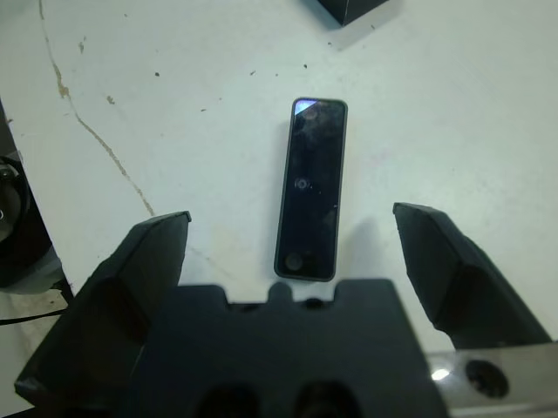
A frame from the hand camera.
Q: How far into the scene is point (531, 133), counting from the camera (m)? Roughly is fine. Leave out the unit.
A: 0.14
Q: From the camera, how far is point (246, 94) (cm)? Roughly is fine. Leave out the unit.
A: 15
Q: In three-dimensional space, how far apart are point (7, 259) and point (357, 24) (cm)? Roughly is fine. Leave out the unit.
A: 30
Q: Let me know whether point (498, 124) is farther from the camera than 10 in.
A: Nope
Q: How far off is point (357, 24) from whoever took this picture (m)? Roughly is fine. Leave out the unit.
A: 0.15
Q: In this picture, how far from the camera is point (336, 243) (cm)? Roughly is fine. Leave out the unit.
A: 12
